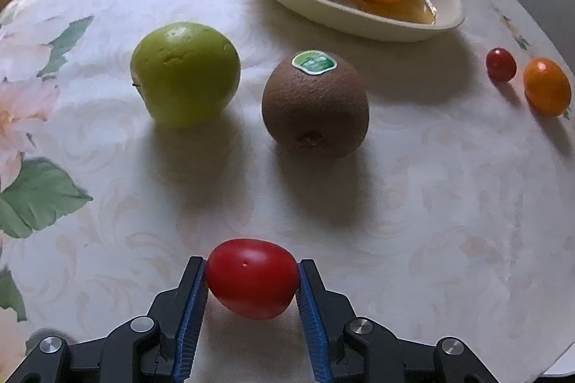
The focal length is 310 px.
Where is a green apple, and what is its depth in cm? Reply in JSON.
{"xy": [184, 73], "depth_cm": 12.5}
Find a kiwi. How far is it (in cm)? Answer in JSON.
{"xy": [316, 105], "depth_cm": 12.7}
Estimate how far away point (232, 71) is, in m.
0.139
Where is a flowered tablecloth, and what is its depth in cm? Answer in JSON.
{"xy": [431, 202], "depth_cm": 15.1}
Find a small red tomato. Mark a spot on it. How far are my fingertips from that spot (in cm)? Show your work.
Where the fingertips would meet: at (252, 269), depth ≈ 13.1 cm
Small red tomato: at (251, 291), depth ≈ 9.8 cm
Forward = object depth - fingertip depth = 9.8 - 13.1 = -3.3 cm
Right of the fingertips ≈ 0.0 cm
Down from the fingertips ≈ -0.1 cm
Straight-line distance = √(forward² + right² + down²) = √((-3.3)² + 0.0² + (-0.1)²) = 3.3 cm
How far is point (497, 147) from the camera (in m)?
0.170
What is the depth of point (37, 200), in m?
0.142
